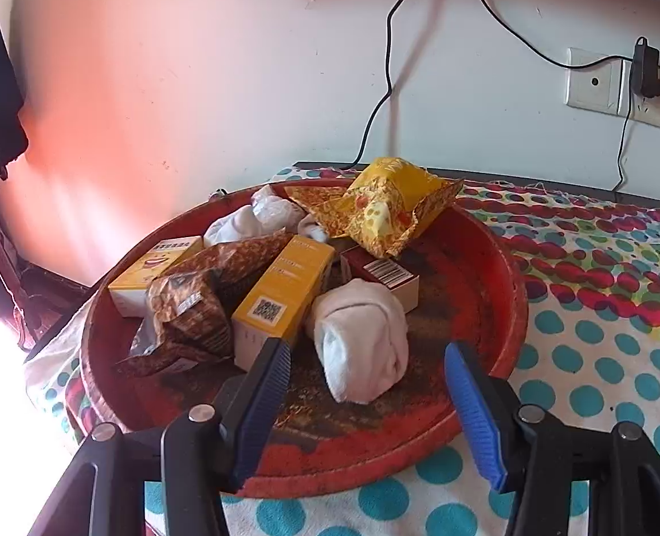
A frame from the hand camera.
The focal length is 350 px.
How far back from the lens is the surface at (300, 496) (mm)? 119 mm
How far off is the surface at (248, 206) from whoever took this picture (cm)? 30.2 cm
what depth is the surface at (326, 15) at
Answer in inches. 16.5 in
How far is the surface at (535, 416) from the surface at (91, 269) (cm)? 142.7 cm
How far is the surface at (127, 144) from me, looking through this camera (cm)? 70.0 cm
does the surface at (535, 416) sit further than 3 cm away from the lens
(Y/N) Y
